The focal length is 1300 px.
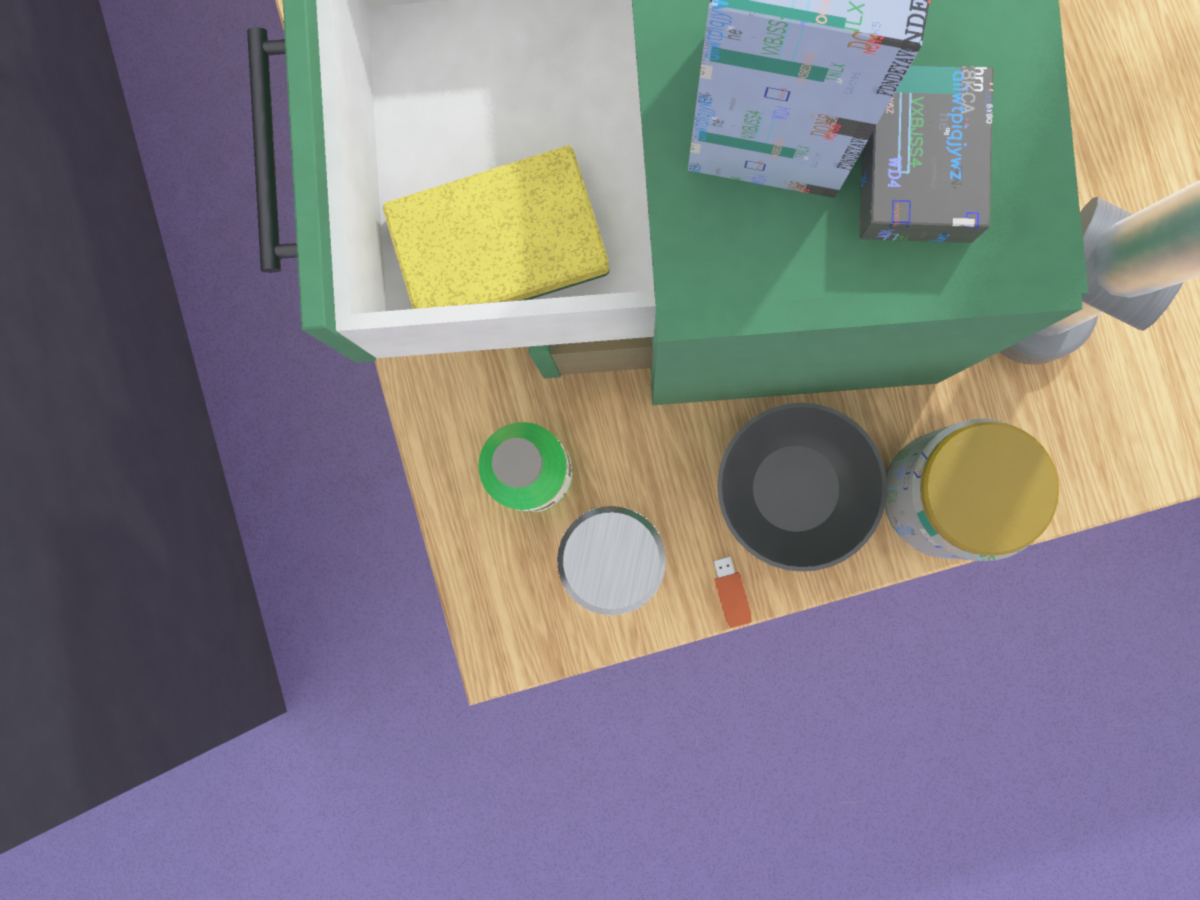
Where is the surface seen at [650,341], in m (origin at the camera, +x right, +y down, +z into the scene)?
(0.031, -0.067, 0.796)

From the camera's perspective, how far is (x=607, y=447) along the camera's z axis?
0.909 m

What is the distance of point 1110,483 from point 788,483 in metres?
0.222

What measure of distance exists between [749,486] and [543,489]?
163mm

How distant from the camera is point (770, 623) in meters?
1.630

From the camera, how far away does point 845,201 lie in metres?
0.615

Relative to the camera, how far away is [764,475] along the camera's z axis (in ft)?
2.953

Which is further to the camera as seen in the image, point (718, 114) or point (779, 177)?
point (779, 177)

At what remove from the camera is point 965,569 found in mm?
1627

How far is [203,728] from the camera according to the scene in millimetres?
1346

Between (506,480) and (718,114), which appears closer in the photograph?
(718,114)

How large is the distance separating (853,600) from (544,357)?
93.9 cm

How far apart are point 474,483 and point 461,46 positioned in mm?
298

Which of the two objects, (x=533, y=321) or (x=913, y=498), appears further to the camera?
(x=913, y=498)

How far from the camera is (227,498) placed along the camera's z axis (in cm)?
164.8

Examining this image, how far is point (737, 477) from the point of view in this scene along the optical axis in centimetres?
89.0

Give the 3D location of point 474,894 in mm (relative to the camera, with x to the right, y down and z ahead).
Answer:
(-157, 555, 1619)
